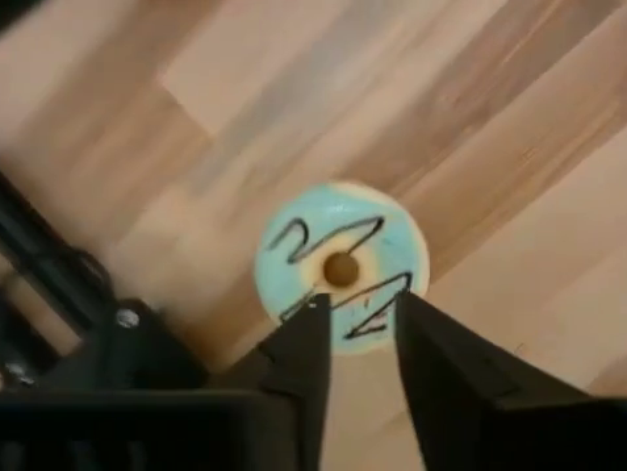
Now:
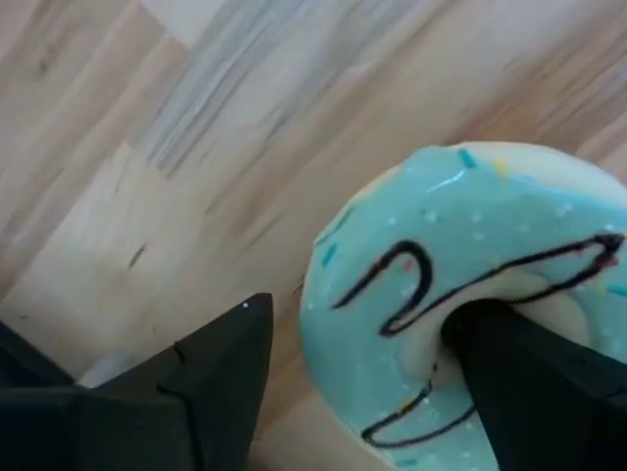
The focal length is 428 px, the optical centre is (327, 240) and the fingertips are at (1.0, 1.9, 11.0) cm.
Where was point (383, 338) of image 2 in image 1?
[288, 265]
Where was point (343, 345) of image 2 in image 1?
[271, 267]
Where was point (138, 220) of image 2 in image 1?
[180, 221]
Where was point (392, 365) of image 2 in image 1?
[293, 279]
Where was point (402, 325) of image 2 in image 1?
[296, 258]
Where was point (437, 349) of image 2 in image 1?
[319, 275]
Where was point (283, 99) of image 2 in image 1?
[255, 161]
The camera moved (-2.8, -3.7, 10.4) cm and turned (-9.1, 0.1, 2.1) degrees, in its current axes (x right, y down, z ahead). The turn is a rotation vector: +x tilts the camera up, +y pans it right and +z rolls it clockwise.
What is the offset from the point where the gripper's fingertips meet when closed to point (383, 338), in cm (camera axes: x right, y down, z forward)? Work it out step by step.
In image 1: (288, 265)
Lens distortion: small
With the camera's turn undone = (288, 265) rotated by (9.1, -0.1, -2.1) degrees = (287, 198)
Parallax in y = 198 - 338 = -140 px
Pixels from centre = 198 - 240 = -42 px
Depth = (focal length * move down - pixels from centre * move ahead) / parallax = (428 * (-3.7) - (-42) * 10.4) / (-140) = (-1583.6 - (-436.8)) / (-140) = -1146.8 / (-140) = 8.2 cm
Right of the camera = (x - centre x) * depth / focal length = (383 - 327) * 8.2 / 428 = 1.1 cm
Down from the camera = (y - centre y) * depth / focal length = (338 - 240) * 8.2 / 428 = 1.9 cm
From the fingertips = (right, down, depth) - fingertips = (1.1, 1.9, 8.2) - (1.0, 1.9, 11.0) = (0.1, 0.0, -2.8) cm
Between the fingers? maybe
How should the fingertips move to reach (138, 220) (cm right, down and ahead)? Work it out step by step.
In image 1: (180, 221)
Lens distortion: small
With the camera's turn undone = (180, 221) rotated by (9.1, -0.1, -2.1) degrees = (174, 157)
Parallax in y = 157 - 220 = -63 px
Pixels from centre = 157 - 240 = -83 px
Depth = (focal length * move down - pixels from centre * move ahead) / parallax = (428 * (-3.7) - (-83) * 10.4) / (-63) = (-1583.6 - (-863.2)) / (-63) = -720.4 / (-63) = 11.4 cm
Right of the camera = (x - centre x) * depth / focal length = (138 - 327) * 11.4 / 428 = -5.0 cm
Down from the camera = (y - centre y) * depth / focal length = (220 - 240) * 11.4 / 428 = -0.5 cm
From the fingertips = (right, down, depth) - fingertips = (-5.0, -0.5, 11.4) - (1.0, 1.9, 11.0) = (-6.0, -2.4, 0.4) cm
Between the fingers? no
